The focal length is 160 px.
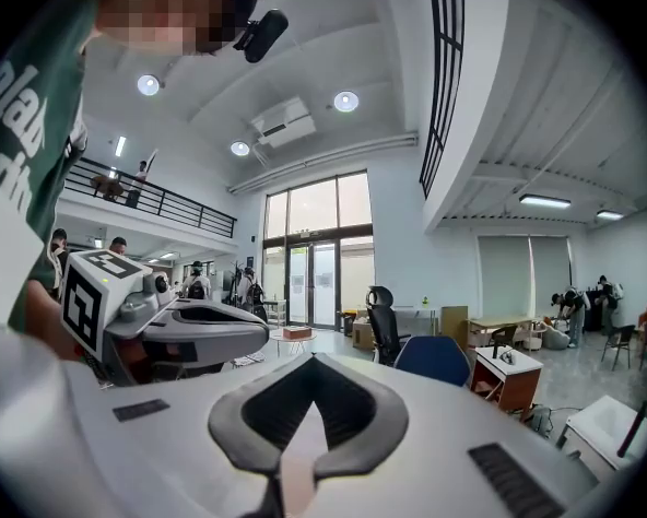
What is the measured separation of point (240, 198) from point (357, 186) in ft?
12.751

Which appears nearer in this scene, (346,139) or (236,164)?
(346,139)

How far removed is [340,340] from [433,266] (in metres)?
2.428

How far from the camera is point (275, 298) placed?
4444 millimetres

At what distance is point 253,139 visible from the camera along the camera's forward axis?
3861 millimetres

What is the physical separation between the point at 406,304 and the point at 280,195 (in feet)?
15.308

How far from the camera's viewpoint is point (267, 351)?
2.362 meters

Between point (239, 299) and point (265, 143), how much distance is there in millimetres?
3973

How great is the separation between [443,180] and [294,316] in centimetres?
431.0

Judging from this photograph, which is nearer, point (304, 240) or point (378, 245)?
point (378, 245)

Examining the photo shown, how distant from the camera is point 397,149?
370.2 centimetres

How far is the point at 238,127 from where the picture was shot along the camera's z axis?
3.562 metres

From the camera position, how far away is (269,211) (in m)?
5.049

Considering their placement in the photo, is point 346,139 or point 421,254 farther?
point 346,139

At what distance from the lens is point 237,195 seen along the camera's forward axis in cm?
518.8

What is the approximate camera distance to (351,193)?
13.890ft

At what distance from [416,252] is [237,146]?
16.404 ft

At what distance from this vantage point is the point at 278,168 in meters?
4.290

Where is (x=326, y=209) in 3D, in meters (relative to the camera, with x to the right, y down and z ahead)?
(0.078, -1.356, 4.408)

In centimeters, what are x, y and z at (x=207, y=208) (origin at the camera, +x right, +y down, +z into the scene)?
(-336.1, -152.8, 409.7)

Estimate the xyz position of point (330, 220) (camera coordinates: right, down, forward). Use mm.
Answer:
(189, -1026, 4305)

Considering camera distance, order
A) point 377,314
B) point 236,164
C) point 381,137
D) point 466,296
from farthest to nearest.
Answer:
point 236,164 > point 381,137 > point 466,296 > point 377,314

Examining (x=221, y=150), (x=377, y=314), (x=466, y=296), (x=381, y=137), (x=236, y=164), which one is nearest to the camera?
(x=377, y=314)
